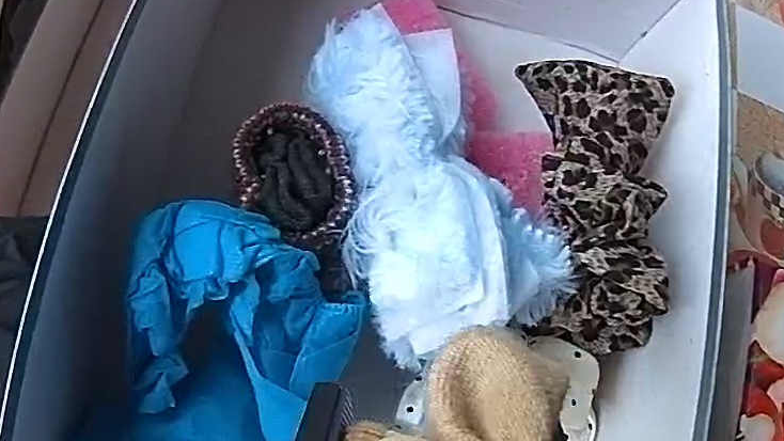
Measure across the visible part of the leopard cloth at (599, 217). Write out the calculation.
Physical size ≈ 11.0 cm
Edge pixels: (593, 62), (606, 353)
Size in the image = √((606 − 593)² + (353 − 62)²) = 291 px
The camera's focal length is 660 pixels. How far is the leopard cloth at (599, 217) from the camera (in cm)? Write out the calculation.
Depth = focal length × physical size ÷ size in the image = 660 × 11.0 ÷ 291 = 24.9 cm
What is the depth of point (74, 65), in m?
0.813
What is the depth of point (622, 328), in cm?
22.8
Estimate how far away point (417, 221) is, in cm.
19.8
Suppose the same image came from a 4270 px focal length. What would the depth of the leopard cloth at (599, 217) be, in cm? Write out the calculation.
Depth = focal length × physical size ÷ size in the image = 4270 × 11.0 ÷ 291 = 161.4 cm
